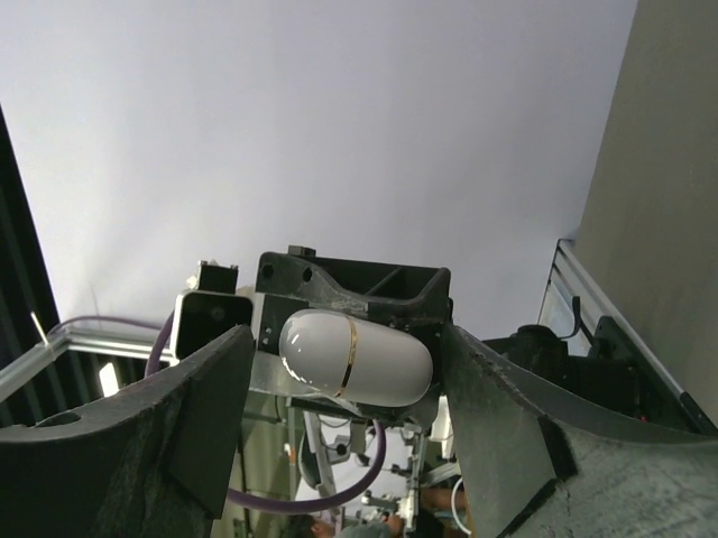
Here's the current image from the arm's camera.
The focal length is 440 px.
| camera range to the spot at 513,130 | 24 in |
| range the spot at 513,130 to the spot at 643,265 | 11 in |
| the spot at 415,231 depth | 28 in |
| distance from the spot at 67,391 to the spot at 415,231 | 95 in |
